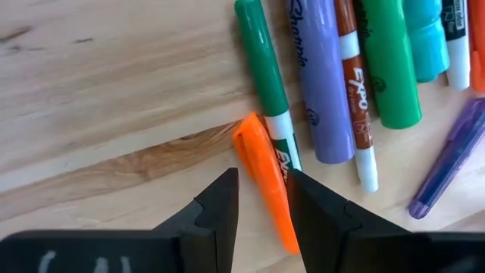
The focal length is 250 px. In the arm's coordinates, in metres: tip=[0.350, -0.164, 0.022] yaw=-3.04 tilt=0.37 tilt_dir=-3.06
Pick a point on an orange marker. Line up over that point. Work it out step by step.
Orange marker: at (258, 155)
Where the gripper would land: (256, 170)
Gap right in the image ≈ 0.001 m
Gap up in the image ≈ 0.008 m
Image right, in the arm's axes = (cos(yaw), sin(yaw)) = (cos(-3.04), sin(-3.04)) = (-0.995, -0.101)
Image up, in the arm's axes = (-sin(yaw), cos(yaw)) = (0.101, -0.995)
Move = gap right · image right + gap up · image up = 0.001 · (-0.995, -0.101) + 0.008 · (0.101, -0.995) = (0.000, -0.008) m
New position = tip + move = (0.350, -0.164) + (0.000, -0.008) = (0.350, -0.172) m
Length of the move = √(0.000² + (-0.008)²) = 0.008 m
Lined up before the move (within 0.02 m)? 0.008 < 0.02, so yes
